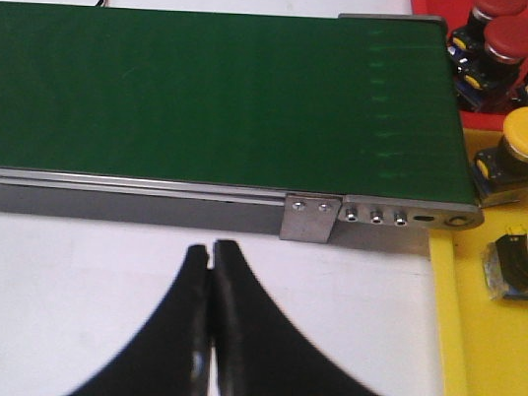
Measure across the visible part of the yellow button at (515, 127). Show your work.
Actual size ≈ 2.9 cm
Edge pixels: (515, 110), (515, 156)
Size in pixels = 156 − 110 = 46 px
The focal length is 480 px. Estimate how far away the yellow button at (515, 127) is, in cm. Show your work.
Distance from the camera = focal length × actual size ÷ size in pixels = 480 × 2.9 ÷ 46 = 30.3 cm
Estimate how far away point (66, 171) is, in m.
0.307
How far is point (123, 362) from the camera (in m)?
0.068
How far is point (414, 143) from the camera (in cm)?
30.5
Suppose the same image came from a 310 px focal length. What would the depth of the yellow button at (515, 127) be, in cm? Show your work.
Distance from the camera = focal length × actual size ÷ size in pixels = 310 × 2.9 ÷ 46 = 19.5 cm
